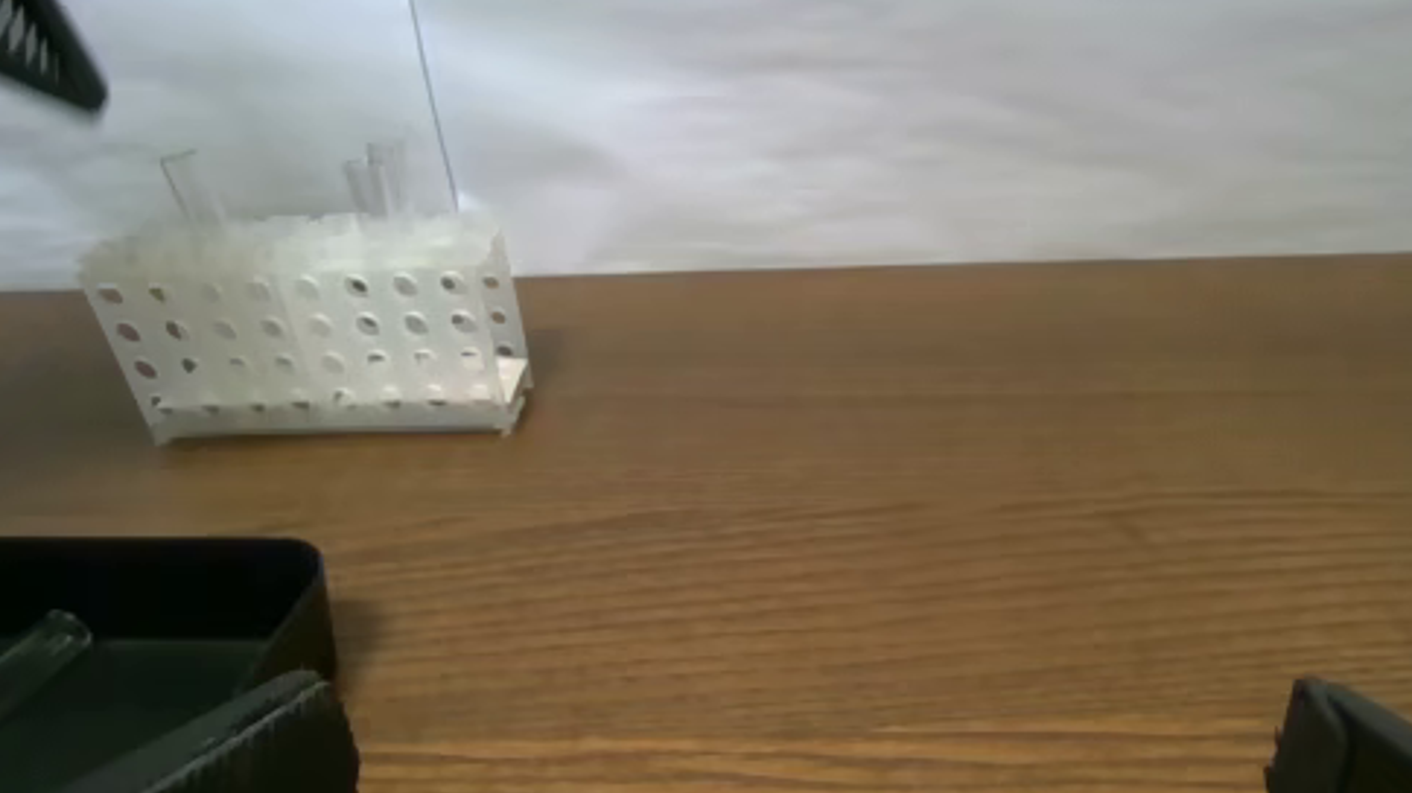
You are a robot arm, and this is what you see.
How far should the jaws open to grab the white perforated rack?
roughly 3.9 inches
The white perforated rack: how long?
I'd guess 7.4 inches.
